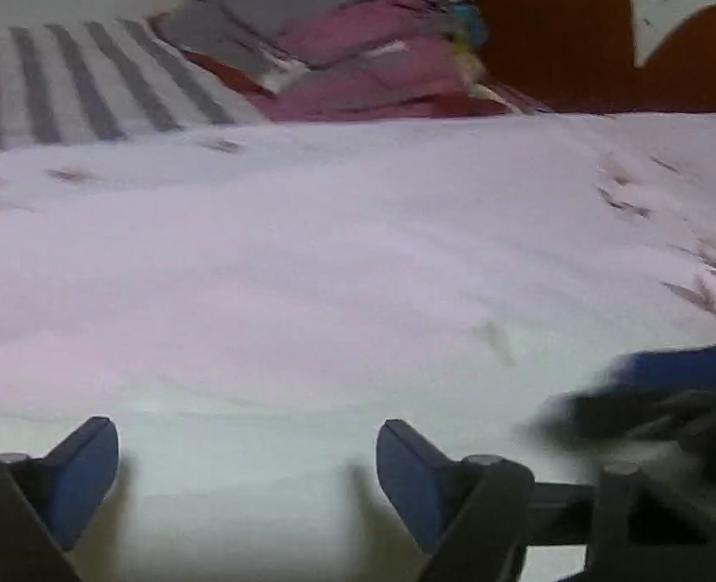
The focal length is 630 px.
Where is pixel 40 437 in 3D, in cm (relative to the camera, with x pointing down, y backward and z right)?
(4.6, -16.9, -9.6)

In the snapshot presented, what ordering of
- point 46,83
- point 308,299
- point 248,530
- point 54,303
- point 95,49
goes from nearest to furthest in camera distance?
point 248,530 → point 54,303 → point 308,299 → point 46,83 → point 95,49

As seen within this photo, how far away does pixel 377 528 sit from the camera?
6.98 inches

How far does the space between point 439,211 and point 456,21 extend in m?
1.049

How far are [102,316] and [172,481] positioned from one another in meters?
0.077

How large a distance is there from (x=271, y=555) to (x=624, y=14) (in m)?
1.210

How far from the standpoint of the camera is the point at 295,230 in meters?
0.293

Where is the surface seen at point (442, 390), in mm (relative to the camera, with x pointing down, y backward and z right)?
(37, -230, 32)

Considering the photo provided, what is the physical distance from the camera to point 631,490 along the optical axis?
8.8cm

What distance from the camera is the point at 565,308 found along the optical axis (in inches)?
11.53

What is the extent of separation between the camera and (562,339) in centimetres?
27.2

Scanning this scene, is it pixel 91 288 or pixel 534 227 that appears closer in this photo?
pixel 91 288

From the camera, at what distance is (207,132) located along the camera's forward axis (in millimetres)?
362

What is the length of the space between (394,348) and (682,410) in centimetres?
11.4

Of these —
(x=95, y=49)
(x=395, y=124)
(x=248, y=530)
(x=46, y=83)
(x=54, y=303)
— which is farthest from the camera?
(x=95, y=49)

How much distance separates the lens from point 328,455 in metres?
0.195

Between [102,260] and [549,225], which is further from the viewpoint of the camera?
[549,225]

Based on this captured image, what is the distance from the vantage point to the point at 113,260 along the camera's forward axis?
24.6cm

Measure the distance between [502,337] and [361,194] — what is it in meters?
0.117

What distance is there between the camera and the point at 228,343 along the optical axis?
22.5 cm

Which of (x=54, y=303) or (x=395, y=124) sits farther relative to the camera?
(x=395, y=124)

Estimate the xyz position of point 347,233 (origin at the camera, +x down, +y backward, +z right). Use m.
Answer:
(-0.028, -0.301, -0.005)

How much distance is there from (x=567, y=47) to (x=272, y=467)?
1.232 meters
